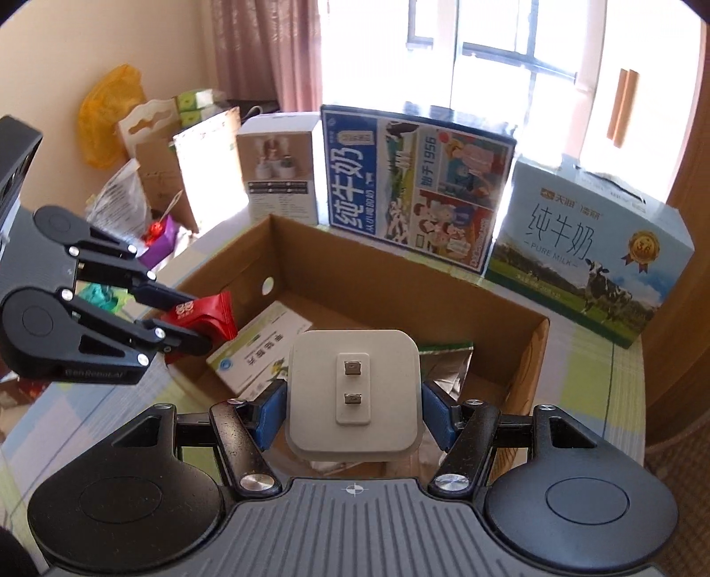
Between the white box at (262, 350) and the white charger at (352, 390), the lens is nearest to the white charger.
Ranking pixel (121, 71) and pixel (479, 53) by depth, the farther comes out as pixel (479, 53).
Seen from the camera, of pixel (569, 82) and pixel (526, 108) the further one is pixel (526, 108).
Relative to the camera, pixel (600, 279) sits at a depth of 35 cm.
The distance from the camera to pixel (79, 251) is 15 cm.
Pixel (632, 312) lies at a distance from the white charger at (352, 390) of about 45 cm.
